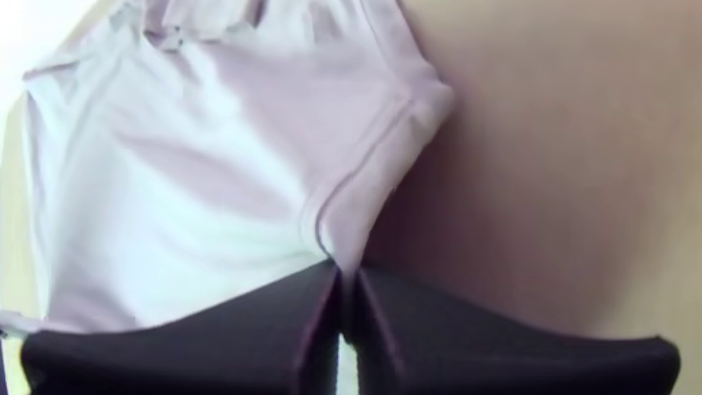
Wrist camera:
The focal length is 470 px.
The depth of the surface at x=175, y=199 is 32.6 centimeters.
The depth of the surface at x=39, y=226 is 54.1 centimeters.
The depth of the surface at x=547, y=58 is 20.0 centimeters.
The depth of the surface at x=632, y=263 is 17.0 centimeters.
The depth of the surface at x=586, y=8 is 18.9 centimeters.
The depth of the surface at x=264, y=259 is 26.8 centimeters.
